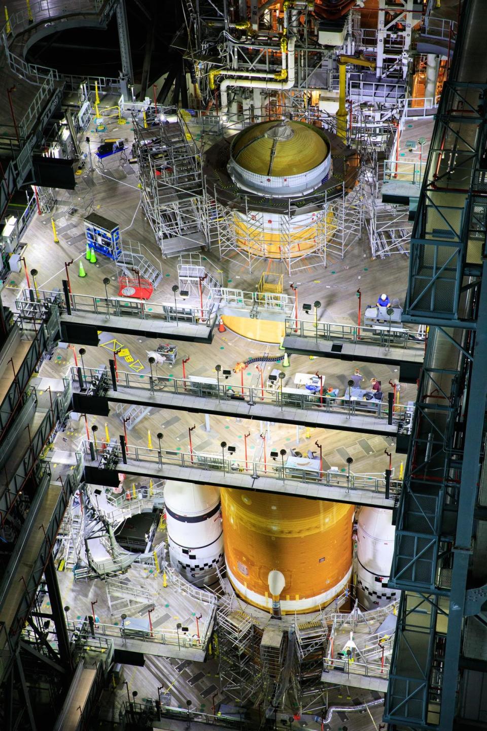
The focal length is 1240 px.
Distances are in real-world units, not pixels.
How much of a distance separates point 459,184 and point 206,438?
74.0 feet

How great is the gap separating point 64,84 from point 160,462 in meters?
16.6

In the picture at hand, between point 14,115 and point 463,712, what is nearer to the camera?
point 463,712

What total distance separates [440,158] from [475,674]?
15.2 metres

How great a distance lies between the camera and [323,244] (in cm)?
5325

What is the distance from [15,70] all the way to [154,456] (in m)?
18.1

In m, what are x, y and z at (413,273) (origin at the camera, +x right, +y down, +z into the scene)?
(4.11, -2.23, 29.98)

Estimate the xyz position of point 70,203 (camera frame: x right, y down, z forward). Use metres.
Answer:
(-7.98, -7.47, 57.25)

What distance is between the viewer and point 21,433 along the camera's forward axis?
4522 centimetres

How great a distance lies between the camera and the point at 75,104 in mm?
59000

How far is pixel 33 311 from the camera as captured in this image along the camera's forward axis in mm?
48312

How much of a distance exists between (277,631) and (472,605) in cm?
2398

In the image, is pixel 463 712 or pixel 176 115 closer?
pixel 463 712

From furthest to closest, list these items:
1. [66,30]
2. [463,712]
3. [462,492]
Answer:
[66,30], [463,712], [462,492]

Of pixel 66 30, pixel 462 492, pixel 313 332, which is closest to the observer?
pixel 462 492

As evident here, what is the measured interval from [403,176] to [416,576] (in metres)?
22.4

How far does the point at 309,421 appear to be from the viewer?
5022 cm

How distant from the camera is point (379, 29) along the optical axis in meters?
57.0

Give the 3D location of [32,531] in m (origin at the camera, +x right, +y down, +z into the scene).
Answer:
(-7.90, 6.19, 46.31)

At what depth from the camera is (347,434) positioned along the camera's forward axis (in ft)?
177

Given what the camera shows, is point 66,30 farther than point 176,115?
Yes

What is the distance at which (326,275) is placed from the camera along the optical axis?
52.8 m

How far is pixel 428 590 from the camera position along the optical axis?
32594 millimetres
